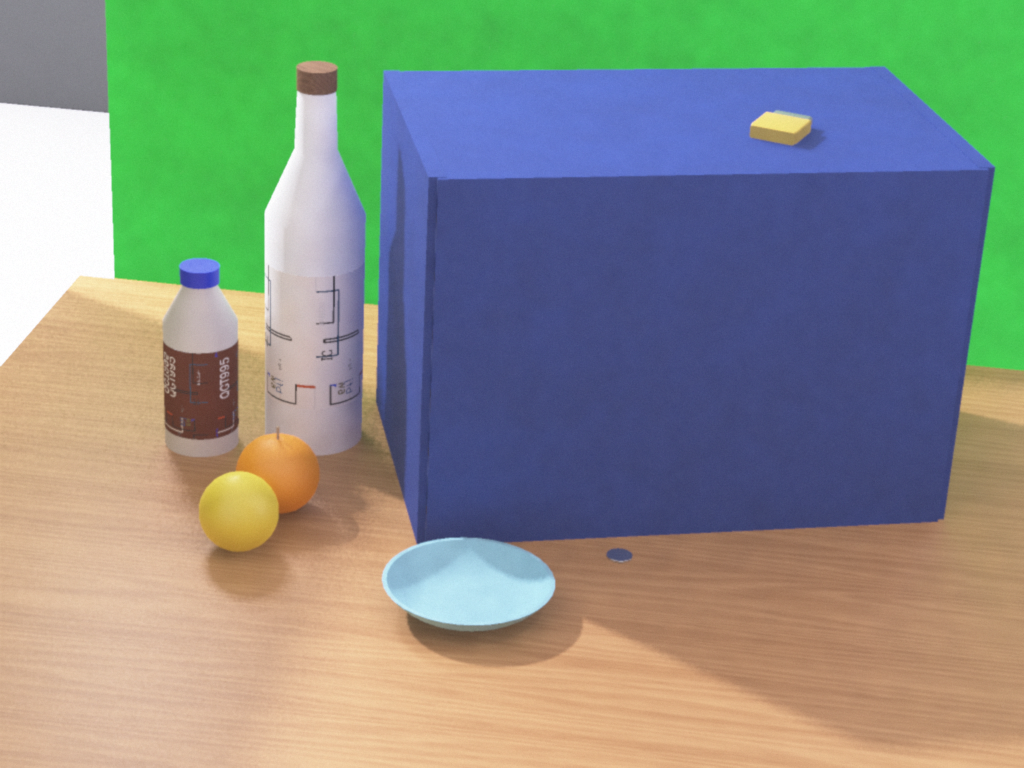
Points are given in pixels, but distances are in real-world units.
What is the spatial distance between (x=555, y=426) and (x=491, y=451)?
0.160ft

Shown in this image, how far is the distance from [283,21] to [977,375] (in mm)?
704

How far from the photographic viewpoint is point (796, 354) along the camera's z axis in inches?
62.72

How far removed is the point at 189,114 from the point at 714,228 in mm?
728

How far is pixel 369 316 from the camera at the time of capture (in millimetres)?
1978

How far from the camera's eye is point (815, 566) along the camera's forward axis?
5.268 feet

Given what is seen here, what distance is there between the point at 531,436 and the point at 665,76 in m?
0.33

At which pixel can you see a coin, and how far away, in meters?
(619, 555), 1.603 meters

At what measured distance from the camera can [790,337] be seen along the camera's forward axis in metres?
1.59

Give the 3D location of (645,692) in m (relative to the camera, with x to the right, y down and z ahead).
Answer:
(0.087, 0.200, 1.444)

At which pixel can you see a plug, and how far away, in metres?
(781, 127), 1.590 metres

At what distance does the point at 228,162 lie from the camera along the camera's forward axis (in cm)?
211.1

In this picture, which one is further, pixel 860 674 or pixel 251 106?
pixel 251 106

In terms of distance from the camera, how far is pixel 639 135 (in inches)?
62.59

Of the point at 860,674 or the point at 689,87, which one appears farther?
the point at 689,87

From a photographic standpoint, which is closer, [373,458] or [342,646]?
[342,646]

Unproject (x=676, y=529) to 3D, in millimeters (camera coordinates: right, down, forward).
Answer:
(121, 107, 1638)

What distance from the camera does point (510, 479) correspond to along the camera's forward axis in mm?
1595

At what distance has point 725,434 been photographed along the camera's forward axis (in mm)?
1611
